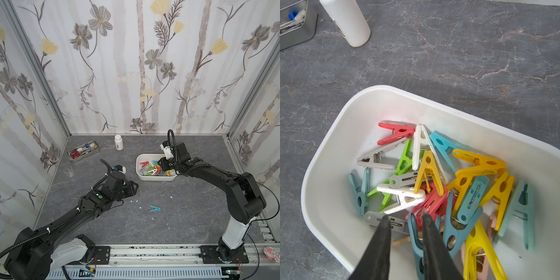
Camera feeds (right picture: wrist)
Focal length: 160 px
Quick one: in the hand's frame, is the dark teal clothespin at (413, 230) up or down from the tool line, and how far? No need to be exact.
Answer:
Down: 7 cm
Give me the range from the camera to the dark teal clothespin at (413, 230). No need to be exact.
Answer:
17 cm
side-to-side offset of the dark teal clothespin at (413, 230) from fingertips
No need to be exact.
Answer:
Right: 1 cm
